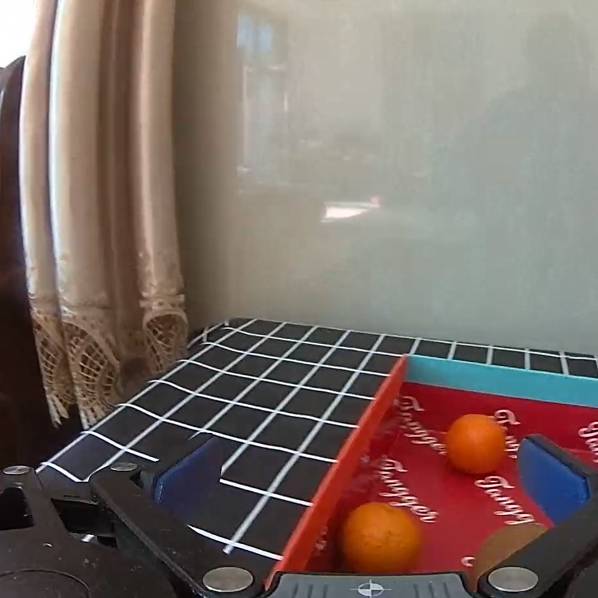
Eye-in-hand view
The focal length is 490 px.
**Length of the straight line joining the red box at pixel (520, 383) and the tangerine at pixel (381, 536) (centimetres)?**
Looks like 16.3 centimetres.

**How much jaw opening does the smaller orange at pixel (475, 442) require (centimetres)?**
roughly 3.8 centimetres

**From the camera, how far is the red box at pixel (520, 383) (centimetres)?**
Close to 32.0 centimetres.

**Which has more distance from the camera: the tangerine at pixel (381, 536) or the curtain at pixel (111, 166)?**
The curtain lies farther out.

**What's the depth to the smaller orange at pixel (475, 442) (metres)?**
Approximately 0.287 metres.

